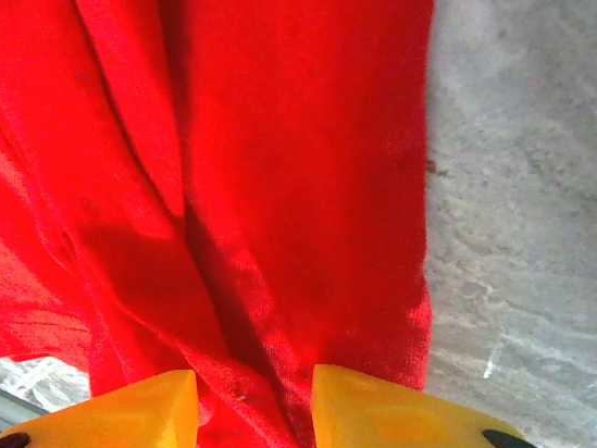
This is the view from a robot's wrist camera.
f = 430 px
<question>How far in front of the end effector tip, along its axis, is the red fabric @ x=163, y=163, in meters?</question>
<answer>roughly 0.011 meters</answer>
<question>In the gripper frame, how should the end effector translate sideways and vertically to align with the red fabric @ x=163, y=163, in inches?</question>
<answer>0.7 inches left and 1.9 inches up</answer>
